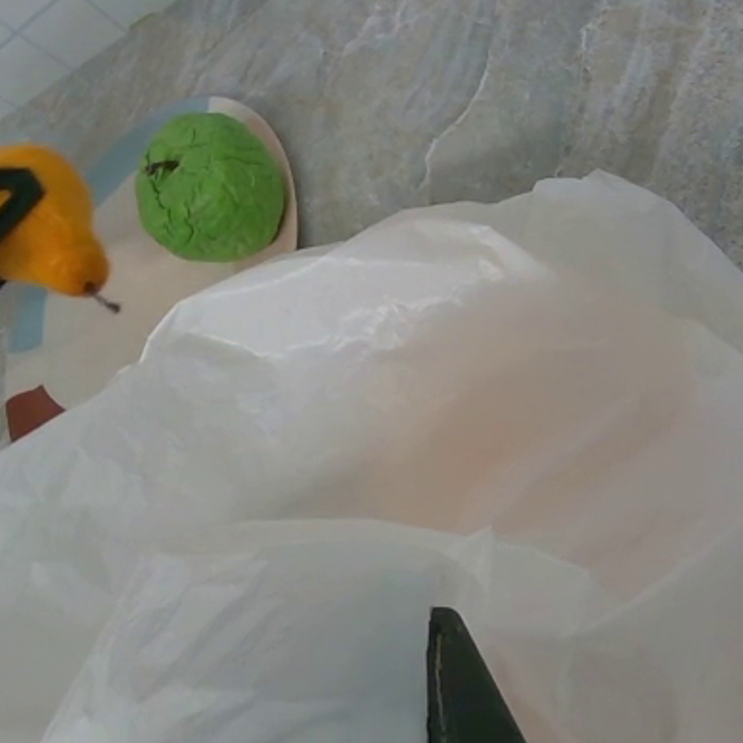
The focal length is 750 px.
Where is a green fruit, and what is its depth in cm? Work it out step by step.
Pixel: (211, 184)
Edge pixels: (136, 187), (284, 187)
Size in the image = 284 − 136 = 148 px
Actual size ≈ 6.9 cm
Depth = focal length × actual size ÷ size in the image = 750 × 6.9 ÷ 148 = 35.0 cm
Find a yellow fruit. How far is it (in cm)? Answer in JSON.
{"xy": [52, 249], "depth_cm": 35.8}
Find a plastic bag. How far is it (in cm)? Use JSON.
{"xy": [525, 412], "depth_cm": 23.4}
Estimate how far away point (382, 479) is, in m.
0.241
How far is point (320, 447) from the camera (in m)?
0.239
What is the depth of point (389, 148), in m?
0.361
